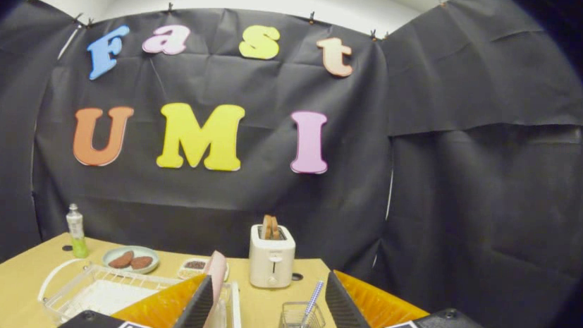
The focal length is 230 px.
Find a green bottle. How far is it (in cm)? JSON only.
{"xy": [78, 219], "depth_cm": 55.3}
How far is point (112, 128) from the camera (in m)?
0.78
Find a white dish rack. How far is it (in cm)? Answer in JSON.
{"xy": [103, 289], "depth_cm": 41.6}
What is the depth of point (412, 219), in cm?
84.0
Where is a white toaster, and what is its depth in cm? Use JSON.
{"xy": [273, 252], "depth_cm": 60.1}
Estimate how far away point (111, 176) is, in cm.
80.0
